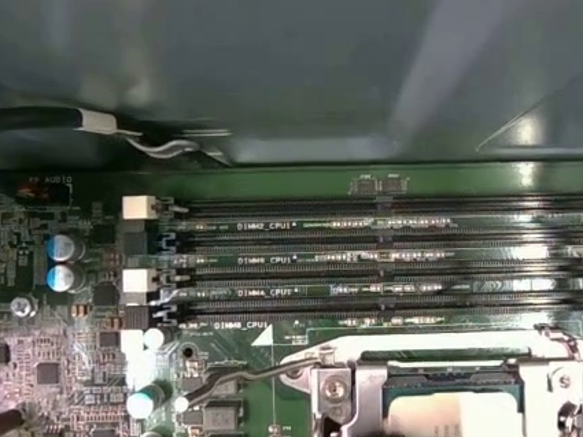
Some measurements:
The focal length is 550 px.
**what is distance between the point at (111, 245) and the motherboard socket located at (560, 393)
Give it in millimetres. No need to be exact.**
About 145 millimeters

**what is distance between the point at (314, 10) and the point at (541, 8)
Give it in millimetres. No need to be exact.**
About 31 millimeters

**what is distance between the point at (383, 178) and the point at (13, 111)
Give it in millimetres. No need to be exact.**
About 100 millimeters

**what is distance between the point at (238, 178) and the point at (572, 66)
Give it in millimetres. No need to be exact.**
About 105 millimeters

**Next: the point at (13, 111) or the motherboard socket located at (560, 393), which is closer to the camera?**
The point at (13, 111)

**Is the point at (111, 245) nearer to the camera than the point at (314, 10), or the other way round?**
The point at (314, 10)

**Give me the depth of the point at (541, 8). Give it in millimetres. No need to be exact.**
About 71 millimeters

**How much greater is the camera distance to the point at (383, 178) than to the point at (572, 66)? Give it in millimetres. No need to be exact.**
About 77 millimeters

